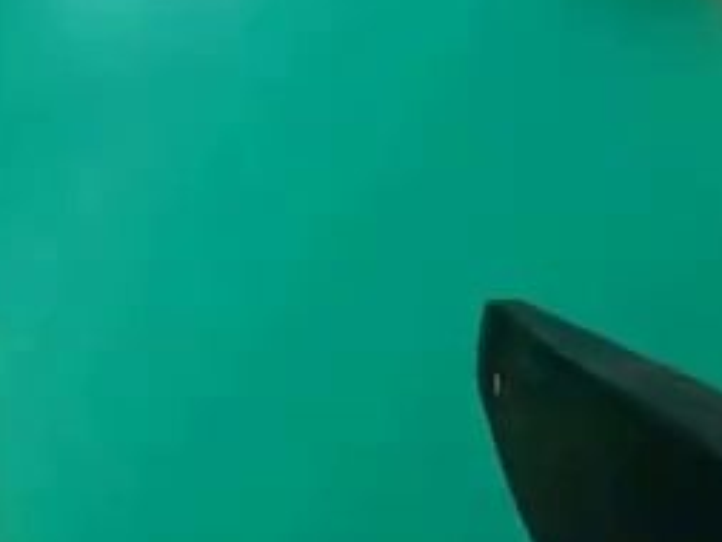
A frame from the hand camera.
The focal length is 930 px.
[INFO] the surface at <92, 178> camera depth (meters): 0.271
[INFO] camera depth of the surface at <689, 129> (meters): 0.349
[INFO] lens-to-surface at <452, 35> distance (meters): 0.302
[INFO] the surface at <520, 454> camera depth (meters): 0.106
[INFO] the surface at <526, 292> range from camera (meters): 0.345
[INFO] front-most of the surface at <258, 18>, the surface at <577, 169>: surface at <258, 18>
[INFO] spatial distance the surface at <92, 178> to the surface at <689, 129> (meters): 0.208
